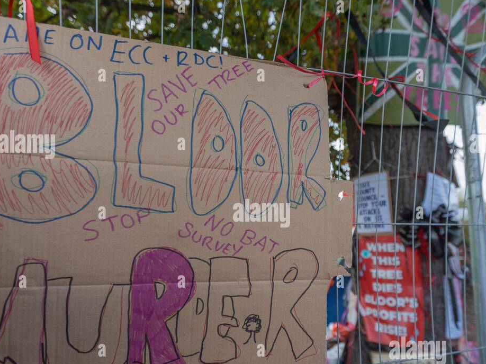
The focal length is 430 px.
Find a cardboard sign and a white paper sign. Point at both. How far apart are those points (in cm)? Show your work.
Cardboard sign: pixel (389, 289), depth ≈ 248.0 cm
White paper sign: pixel (373, 204), depth ≈ 250.2 cm
Difference across the image ≈ 50.7 cm
Depth difference = 250.2 − 248.0 = 2.2 cm
Distance = √(difference across the image² + depth difference²) = √(50.7² + 2.2²) = 50.7 cm
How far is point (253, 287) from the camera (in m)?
1.445
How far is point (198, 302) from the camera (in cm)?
140.1
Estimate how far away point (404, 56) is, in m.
2.272
